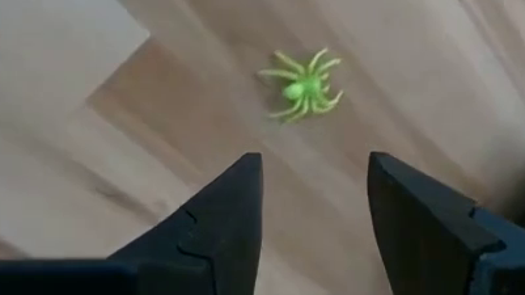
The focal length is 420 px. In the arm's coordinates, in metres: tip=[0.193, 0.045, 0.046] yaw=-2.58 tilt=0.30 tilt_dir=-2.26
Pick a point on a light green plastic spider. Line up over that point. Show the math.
Light green plastic spider: pixel (303, 88)
Going straight down, the gripper lands at: (266, 105)
Offset right in the image ≈ 0.015 m
Offset up in the image ≈ 0.006 m
Image right, in the arm's axes = (cos(yaw), sin(yaw)) = (cos(-2.58), sin(-2.58)) = (-0.846, -0.533)
Image up, in the arm's axes = (-sin(yaw), cos(yaw)) = (0.533, -0.846)
Move = offset right · image right + offset up · image up = 0.015 · (-0.846, -0.533) + 0.006 · (0.533, -0.846) = (-0.009, -0.013) m
Goal = tip + move = (0.193, 0.045) + (-0.009, -0.013) = (0.184, 0.032) m
Distance to move = √((-0.009)² + (-0.013)²) = 0.016 m
Lined up before the move (within 0.02 m)? 0.016 < 0.02, so yes
